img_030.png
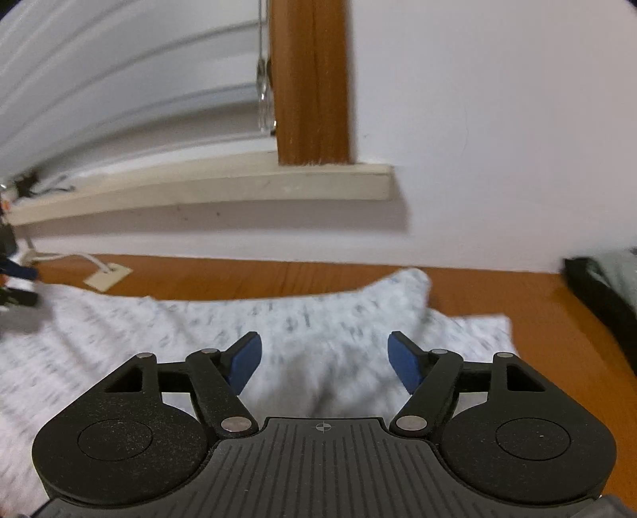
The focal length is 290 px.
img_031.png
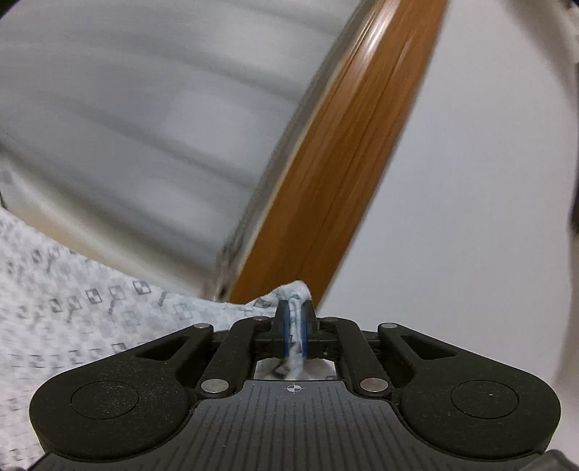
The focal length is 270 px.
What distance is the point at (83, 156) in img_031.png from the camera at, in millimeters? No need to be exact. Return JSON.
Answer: {"result_mm": 296}
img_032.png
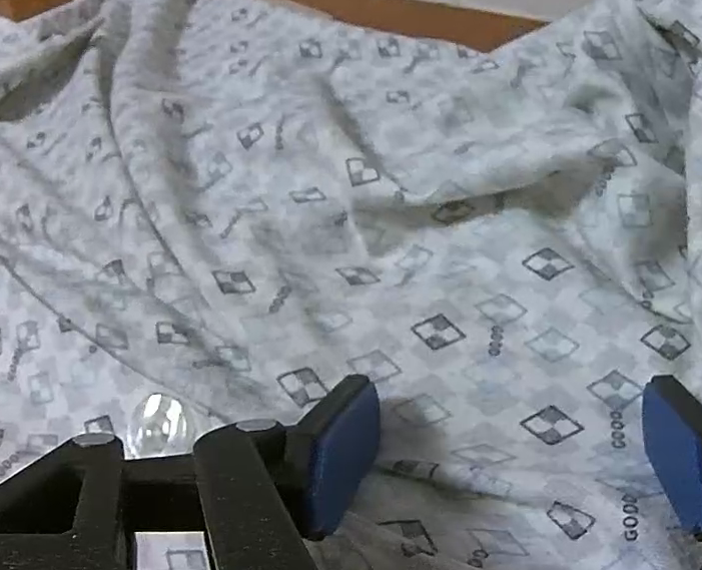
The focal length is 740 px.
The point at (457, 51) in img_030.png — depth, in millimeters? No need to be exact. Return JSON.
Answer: {"result_mm": 208}
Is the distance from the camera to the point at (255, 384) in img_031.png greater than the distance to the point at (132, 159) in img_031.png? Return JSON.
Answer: {"result": false}
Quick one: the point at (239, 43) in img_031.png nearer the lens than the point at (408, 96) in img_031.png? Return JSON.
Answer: {"result": false}
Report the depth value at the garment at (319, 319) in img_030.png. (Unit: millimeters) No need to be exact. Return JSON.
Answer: {"result_mm": 225}
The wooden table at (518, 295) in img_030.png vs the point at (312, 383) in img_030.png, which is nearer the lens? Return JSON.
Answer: {"result": "point at (312, 383) in img_030.png"}
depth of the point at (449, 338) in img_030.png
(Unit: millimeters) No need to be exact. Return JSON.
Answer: {"result_mm": 215}
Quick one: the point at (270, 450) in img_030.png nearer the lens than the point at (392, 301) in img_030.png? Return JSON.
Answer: {"result": true}
